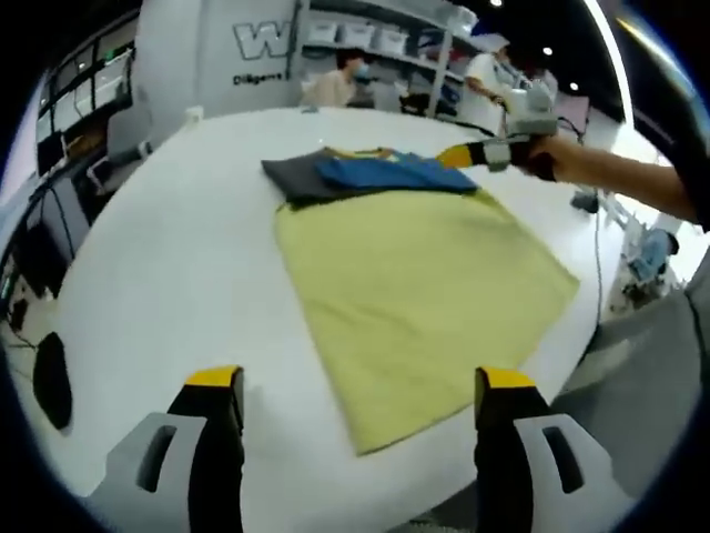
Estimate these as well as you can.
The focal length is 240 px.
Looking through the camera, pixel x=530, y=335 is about 18 centimetres away.
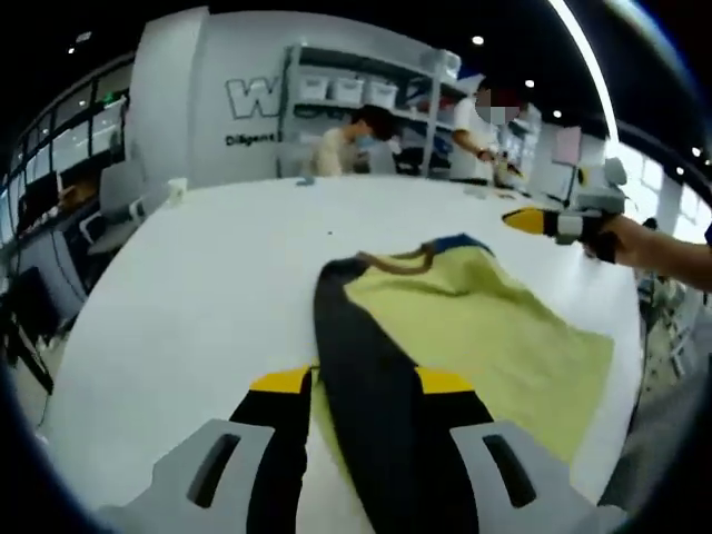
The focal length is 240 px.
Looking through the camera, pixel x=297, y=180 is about 85 centimetres away.
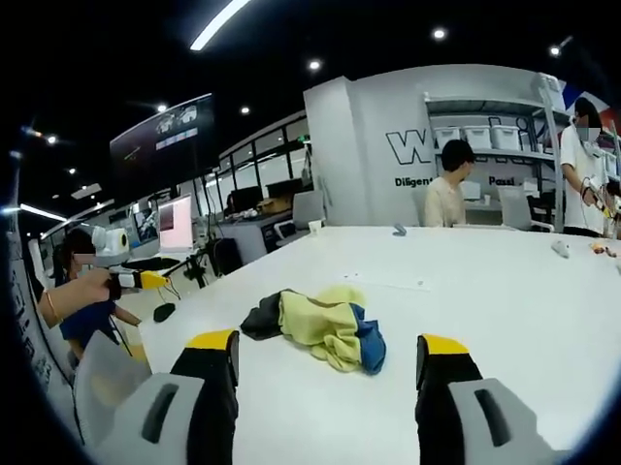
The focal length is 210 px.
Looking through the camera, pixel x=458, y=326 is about 32 centimetres away.
